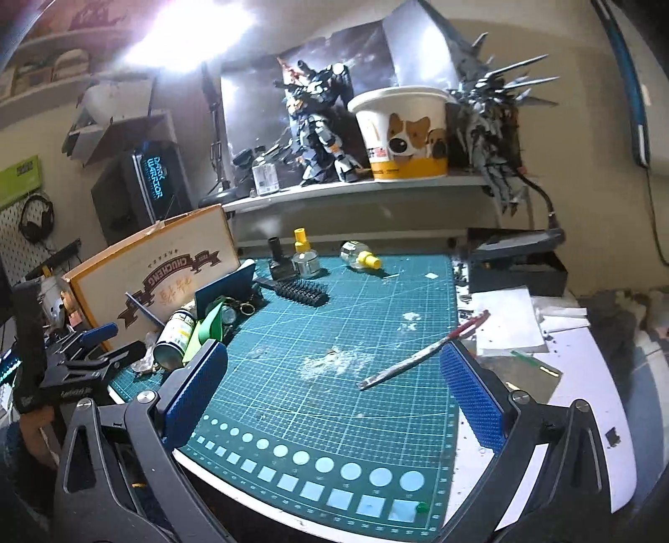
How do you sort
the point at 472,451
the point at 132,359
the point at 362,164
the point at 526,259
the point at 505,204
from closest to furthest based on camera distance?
1. the point at 472,451
2. the point at 132,359
3. the point at 526,259
4. the point at 505,204
5. the point at 362,164

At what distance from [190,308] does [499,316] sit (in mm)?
450

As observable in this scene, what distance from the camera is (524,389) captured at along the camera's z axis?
0.552 feet

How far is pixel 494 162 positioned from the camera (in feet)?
1.057

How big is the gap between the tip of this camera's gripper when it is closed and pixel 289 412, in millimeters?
131

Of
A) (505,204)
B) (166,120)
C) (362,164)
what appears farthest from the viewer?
(166,120)

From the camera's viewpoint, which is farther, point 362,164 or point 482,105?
point 362,164

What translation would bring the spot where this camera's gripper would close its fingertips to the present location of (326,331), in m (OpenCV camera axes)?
(-0.008, 0.040, 0.185)

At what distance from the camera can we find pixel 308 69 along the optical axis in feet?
1.277

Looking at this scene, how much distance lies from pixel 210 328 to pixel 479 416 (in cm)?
30.3

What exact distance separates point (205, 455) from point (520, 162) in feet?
2.157

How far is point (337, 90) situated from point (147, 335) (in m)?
0.546

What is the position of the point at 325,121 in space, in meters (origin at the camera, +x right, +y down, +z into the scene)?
(-0.013, -0.289, 0.447)

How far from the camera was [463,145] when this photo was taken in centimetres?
32.3

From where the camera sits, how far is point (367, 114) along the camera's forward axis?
0.347 meters

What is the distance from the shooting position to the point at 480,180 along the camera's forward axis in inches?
13.90

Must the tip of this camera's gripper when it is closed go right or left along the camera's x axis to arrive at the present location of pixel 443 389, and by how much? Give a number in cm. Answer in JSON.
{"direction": "right", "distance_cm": 9.8}

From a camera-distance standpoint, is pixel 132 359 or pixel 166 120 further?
pixel 166 120

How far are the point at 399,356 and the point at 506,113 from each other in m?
0.451

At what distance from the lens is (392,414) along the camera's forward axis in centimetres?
18.9

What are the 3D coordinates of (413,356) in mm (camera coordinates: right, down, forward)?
(82, 89, 242)

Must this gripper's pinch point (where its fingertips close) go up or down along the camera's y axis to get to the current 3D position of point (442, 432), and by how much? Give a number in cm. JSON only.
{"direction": "down", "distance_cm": 9.2}

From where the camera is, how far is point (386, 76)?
1.470ft

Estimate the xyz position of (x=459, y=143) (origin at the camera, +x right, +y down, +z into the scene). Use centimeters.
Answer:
(22.2, -22.0, 37.3)

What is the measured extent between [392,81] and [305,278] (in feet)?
1.537

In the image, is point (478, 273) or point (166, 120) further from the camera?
point (166, 120)

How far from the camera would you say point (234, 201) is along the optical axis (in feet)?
1.951
